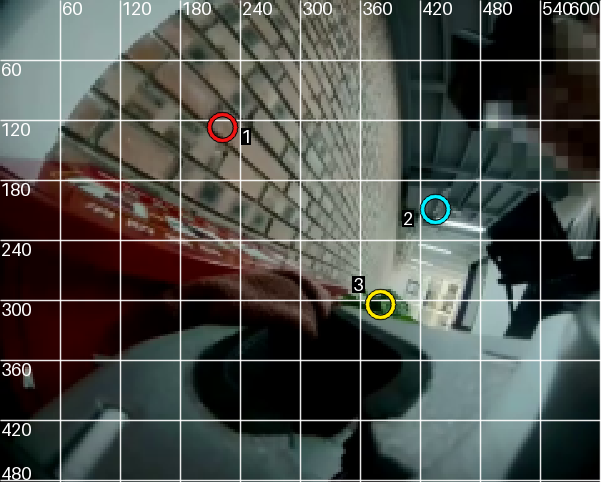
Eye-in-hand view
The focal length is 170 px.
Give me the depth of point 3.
Around 65 cm
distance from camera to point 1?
Around 25 cm
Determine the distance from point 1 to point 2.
Around 419 cm
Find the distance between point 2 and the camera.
Around 304 cm
